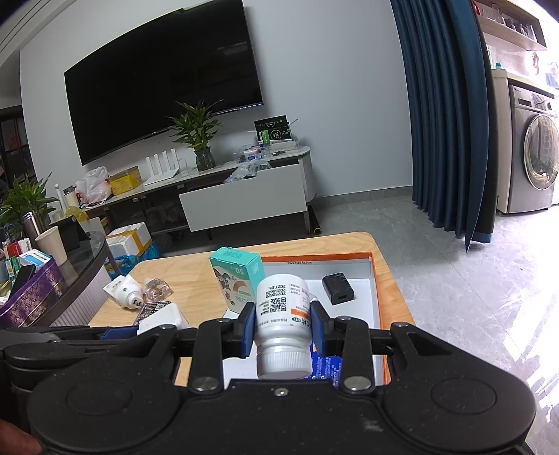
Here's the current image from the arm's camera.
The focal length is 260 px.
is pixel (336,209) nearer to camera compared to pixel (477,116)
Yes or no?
No.
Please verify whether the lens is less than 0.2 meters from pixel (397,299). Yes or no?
No.
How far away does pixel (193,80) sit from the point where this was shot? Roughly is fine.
In camera coordinates, pixel (193,80) has a depth of 1.3 meters.
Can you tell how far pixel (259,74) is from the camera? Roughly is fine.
Pixel (259,74) is at a depth of 1.3 meters.
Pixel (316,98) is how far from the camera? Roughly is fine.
Pixel (316,98) sits 1.4 meters from the camera.
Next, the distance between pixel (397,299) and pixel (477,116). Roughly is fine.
As the crow flies, pixel (397,299) to pixel (477,116) is 0.9 meters.
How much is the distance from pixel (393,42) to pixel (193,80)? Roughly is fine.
Going straight from pixel (393,42) to pixel (193,80) covers 1.3 meters.
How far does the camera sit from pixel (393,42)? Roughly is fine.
The distance between the camera and pixel (393,42) comes out to 1.1 meters.
